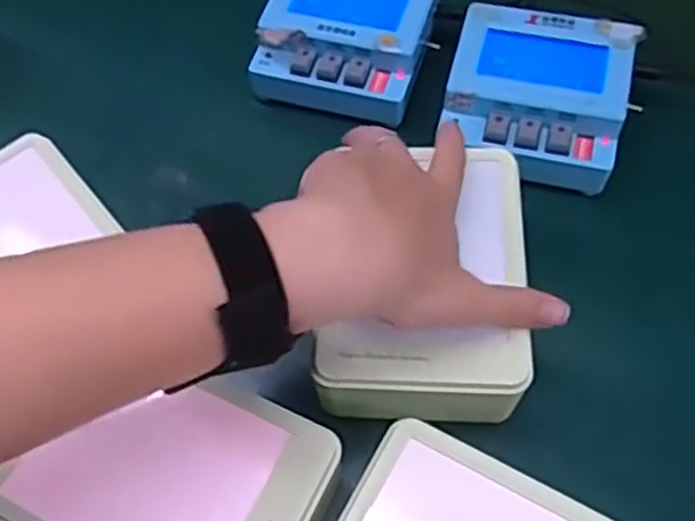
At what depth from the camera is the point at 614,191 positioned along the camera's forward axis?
45.6 centimetres

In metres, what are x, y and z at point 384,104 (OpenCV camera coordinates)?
(0.022, -0.096, 0.476)

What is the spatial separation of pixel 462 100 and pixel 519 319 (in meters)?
0.158

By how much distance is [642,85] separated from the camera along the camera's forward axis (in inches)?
18.59

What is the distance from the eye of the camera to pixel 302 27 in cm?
48.4

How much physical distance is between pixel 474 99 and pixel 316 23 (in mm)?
114

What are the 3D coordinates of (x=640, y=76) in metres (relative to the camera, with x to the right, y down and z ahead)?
(0.177, -0.111, 0.477)

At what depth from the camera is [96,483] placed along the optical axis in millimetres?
365

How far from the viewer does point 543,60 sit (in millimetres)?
464

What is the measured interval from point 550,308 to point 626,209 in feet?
0.397

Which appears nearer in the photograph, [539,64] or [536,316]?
[536,316]

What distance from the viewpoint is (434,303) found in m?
0.319

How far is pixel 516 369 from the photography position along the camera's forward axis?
1.173ft

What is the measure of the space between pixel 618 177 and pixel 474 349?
0.165 m

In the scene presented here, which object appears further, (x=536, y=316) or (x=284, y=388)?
(x=284, y=388)

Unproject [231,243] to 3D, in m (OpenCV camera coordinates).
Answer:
(-0.047, -0.007, 0.304)

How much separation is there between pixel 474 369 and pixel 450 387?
0.045ft

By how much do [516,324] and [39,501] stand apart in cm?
23.8

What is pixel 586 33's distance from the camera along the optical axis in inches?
18.54

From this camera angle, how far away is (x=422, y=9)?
0.488 m
